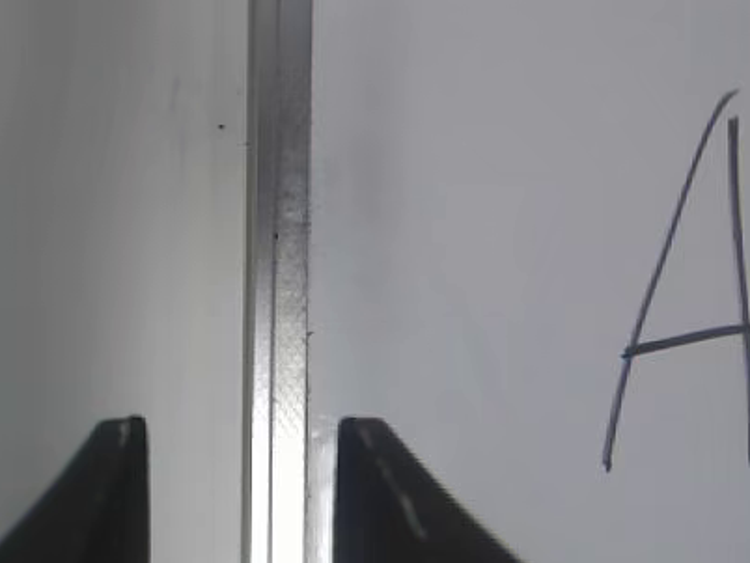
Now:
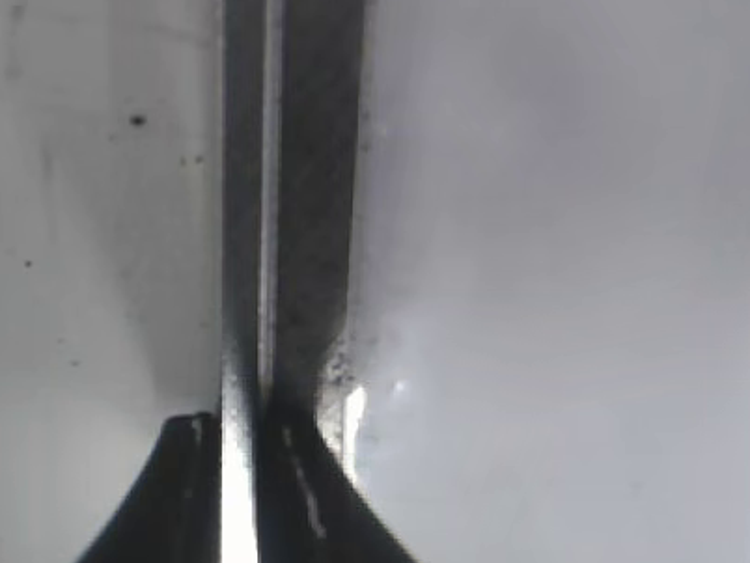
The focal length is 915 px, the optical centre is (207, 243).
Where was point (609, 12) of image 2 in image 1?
[397, 85]
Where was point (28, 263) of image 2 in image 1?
[173, 187]
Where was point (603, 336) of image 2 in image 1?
[414, 220]
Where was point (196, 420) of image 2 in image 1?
on the gripper
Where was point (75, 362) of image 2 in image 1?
[189, 234]
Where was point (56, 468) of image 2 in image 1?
[176, 288]
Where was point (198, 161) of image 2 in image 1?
[245, 143]
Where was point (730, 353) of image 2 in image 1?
[469, 229]
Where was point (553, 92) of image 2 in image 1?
[380, 115]
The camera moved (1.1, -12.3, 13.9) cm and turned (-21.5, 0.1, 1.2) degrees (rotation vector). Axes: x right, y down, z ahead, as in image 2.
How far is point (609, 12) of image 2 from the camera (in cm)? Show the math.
In image 1: (397, 85)
Lens distortion: small
Corrected for the turn = (397, 85) rotated by (21.5, -0.1, -1.2) degrees = (417, -318)
Disparity in y = -318 - 12 = -330 px
Pixels from centre = -318 - 243 = -561 px
Depth = (focal length * move down - pixels from centre * move ahead) / disparity = (915 * (-12.3) - (-561) * 13.9) / (-330) = (-11254.5 - (-7797.9)) / (-330) = -3456.6 / (-330) = 10.5 cm
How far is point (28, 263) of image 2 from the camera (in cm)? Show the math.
In image 1: (173, 187)
Lens distortion: small
Corrected for the turn = (173, 187) rotated by (21.5, -0.1, -1.2) degrees = (163, -183)
Disparity in y = -183 - 263 = -446 px
Pixels from centre = -183 - 243 = -426 px
Depth = (focal length * move down - pixels from centre * move ahead) / disparity = (915 * (-12.3) - (-426) * 13.9) / (-446) = (-11254.5 - (-5921.4)) / (-446) = -5333.1 / (-446) = 12.0 cm
